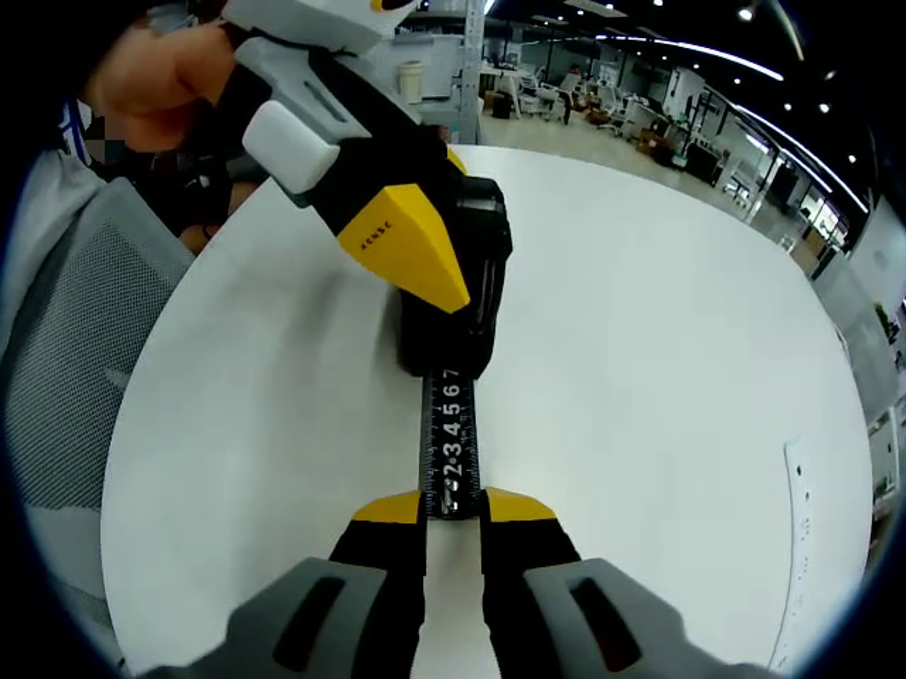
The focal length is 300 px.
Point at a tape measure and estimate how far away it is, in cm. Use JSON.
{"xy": [450, 480], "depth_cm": 11.5}
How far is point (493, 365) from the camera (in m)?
0.16
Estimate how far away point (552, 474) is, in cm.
13.2
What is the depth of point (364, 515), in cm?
8.1
